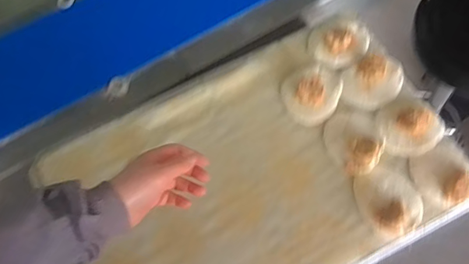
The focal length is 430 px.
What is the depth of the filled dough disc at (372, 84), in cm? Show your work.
Edge pixels: (341, 78), (404, 78)
Actual size ≈ 10.2 cm
Apparent size = 404 − 341 = 63 px
Depth = focal length × actual size / apparent size = 430 × 10.2 / 63 = 69.6 cm
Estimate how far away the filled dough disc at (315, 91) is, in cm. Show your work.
Edge pixels: (311, 64), (311, 126)
Actual size ≈ 10.1 cm
Apparent size = 126 − 64 = 62 px
Depth = focal length × actual size / apparent size = 430 × 10.1 / 62 = 70.0 cm
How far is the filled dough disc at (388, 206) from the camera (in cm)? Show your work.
Edge pixels: (374, 168), (409, 231)
Actual size ≈ 10.6 cm
Apparent size = √((409 − 374)² + (231 − 168)²) = 72 px
Depth = focal length × actual size / apparent size = 430 × 10.6 / 72 = 63.3 cm
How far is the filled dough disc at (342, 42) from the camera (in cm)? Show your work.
Edge pixels: (315, 59), (362, 24)
Actual size ≈ 10.1 cm
Apparent size = √((362 − 315)² + (59 − 24)²) = 59 px
Depth = focal length × actual size / apparent size = 430 × 10.1 / 59 = 73.6 cm
